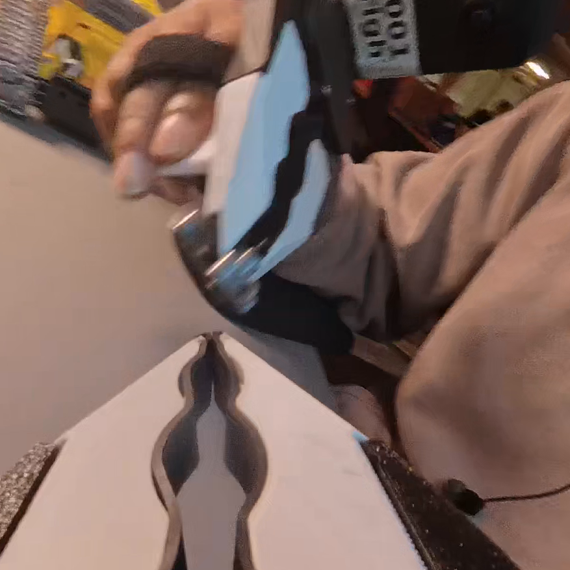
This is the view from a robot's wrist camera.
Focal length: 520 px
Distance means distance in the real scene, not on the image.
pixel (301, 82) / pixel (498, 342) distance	18.5 centimeters
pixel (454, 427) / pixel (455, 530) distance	24.9 centimeters
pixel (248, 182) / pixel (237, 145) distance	1.2 centimeters
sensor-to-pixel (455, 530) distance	7.7 centimeters
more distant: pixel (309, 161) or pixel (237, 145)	pixel (309, 161)
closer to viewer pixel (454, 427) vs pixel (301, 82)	pixel (301, 82)
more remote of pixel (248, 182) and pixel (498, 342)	pixel (498, 342)
